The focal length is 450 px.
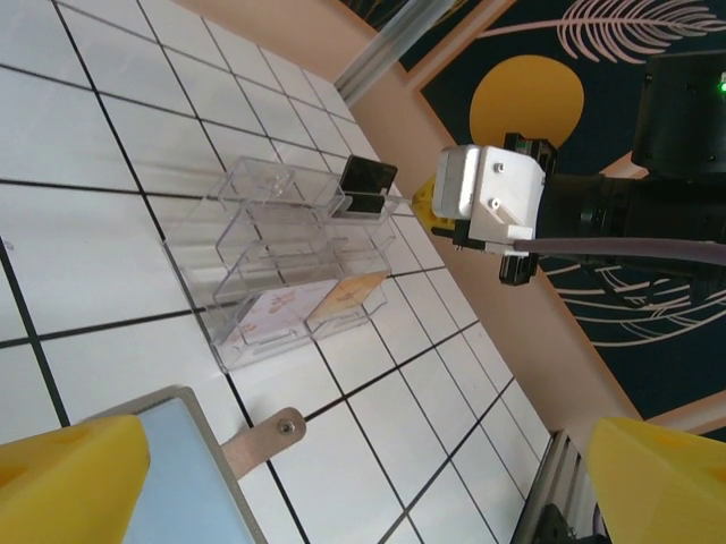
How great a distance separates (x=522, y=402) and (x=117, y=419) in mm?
650

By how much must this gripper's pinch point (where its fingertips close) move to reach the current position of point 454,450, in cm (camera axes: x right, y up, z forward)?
(9.2, -14.2, 35.4)

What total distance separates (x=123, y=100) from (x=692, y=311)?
733 millimetres

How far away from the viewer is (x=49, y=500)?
0.221 ft

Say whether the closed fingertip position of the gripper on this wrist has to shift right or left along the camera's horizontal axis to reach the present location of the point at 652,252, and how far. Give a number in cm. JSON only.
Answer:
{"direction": "right", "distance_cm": 12.0}

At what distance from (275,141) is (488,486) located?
17.56 inches

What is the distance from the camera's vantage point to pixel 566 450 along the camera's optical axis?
26.31 inches

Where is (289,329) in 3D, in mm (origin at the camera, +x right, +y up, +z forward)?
(-58, -45, 367)

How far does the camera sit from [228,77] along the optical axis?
52.6 cm

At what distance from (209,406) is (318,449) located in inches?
3.49

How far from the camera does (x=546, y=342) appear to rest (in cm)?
72.0

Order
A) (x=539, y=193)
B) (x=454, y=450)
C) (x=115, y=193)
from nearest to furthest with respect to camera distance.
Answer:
(x=539, y=193) → (x=115, y=193) → (x=454, y=450)

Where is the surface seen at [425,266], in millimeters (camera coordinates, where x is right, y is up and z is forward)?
(96, 11, 660)

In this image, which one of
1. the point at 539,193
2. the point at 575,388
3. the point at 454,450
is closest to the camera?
the point at 539,193

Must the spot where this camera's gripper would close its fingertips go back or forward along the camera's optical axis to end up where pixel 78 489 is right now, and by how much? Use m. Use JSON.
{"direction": "back", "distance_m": 0.020}

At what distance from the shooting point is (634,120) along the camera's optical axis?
2.114ft

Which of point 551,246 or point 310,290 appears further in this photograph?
point 310,290

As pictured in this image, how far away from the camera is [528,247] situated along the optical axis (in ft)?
0.78

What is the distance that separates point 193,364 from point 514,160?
229 mm

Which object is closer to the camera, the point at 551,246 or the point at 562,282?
the point at 551,246

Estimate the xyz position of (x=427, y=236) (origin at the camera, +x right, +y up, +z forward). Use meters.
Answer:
(0.111, 0.064, 0.754)

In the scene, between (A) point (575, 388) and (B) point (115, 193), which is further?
(A) point (575, 388)

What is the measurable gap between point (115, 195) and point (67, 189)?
0.03 metres

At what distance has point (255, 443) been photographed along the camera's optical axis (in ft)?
0.89

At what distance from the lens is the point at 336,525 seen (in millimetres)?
294

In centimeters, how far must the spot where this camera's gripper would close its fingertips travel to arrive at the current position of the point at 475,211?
18.2

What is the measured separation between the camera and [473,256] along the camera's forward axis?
2.532ft
